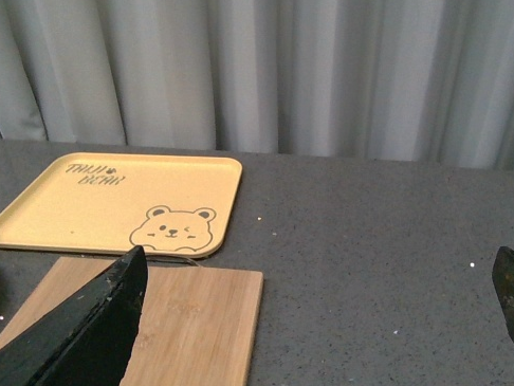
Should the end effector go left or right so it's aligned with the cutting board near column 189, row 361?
Left
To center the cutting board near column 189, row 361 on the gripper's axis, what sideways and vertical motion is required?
Left 8.4 cm, down 26.2 cm
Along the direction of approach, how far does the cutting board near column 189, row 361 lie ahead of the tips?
15.3 cm
